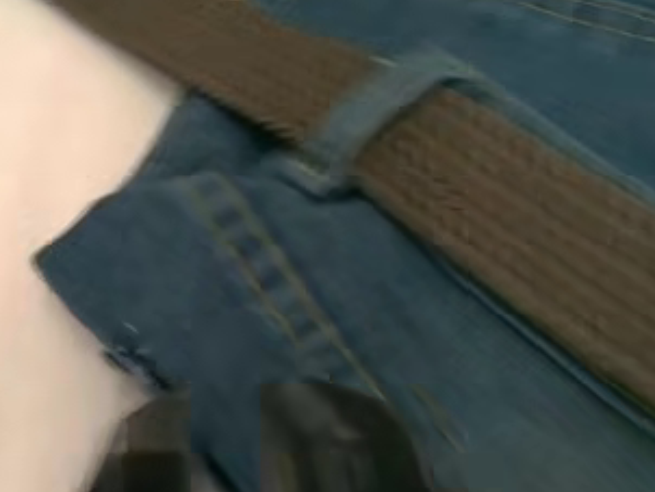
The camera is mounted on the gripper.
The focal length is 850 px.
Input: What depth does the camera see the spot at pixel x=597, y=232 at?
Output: 0.146 metres
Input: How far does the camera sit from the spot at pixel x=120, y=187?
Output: 0.169 metres
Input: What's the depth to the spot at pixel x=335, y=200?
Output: 0.159 metres
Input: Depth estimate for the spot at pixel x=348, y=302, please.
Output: 0.144 metres
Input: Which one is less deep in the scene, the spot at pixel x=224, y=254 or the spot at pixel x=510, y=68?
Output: the spot at pixel x=224, y=254
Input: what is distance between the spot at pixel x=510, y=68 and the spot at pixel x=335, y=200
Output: 0.045 metres
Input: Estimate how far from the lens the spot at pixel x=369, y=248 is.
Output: 0.151 metres
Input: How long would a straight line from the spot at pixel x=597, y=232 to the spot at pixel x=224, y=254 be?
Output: 0.061 metres
